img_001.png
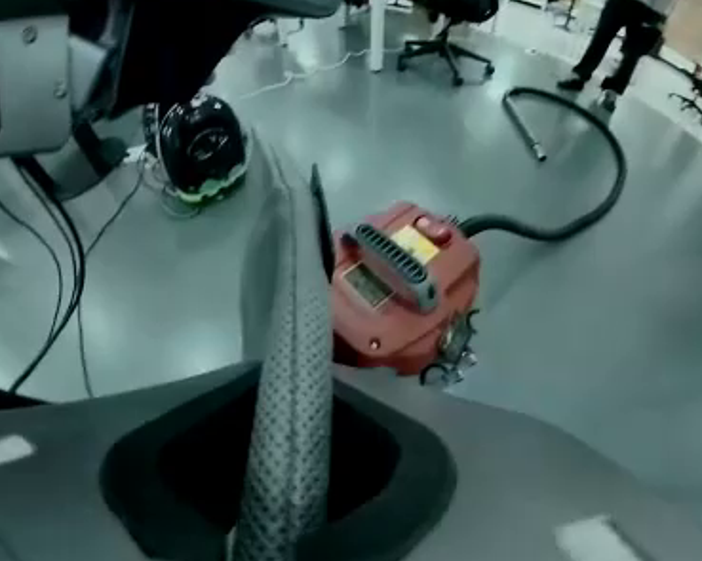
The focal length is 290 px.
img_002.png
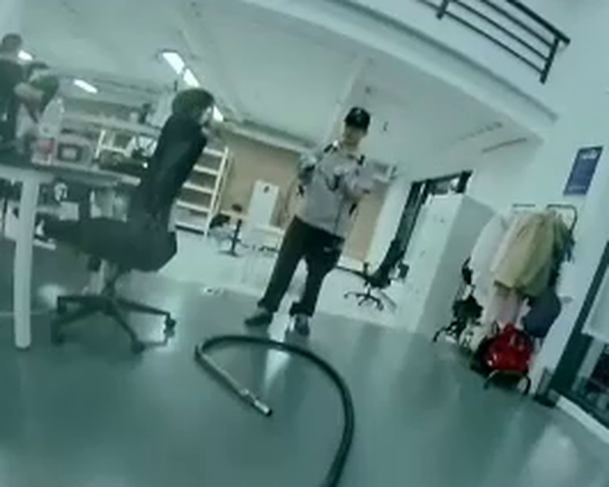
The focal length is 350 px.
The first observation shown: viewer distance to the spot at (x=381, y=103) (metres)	1.3
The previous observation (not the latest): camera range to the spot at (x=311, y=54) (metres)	1.7
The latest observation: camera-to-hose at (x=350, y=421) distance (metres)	1.3
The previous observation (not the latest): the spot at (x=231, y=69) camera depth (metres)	1.6
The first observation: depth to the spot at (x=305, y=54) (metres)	1.7
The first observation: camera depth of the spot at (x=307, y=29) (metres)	2.1
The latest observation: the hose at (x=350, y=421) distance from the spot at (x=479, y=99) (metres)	2.9
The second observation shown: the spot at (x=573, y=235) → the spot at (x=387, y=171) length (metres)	5.3
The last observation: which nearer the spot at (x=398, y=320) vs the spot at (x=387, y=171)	spot at (x=398, y=320)
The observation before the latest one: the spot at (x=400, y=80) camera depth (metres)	1.4
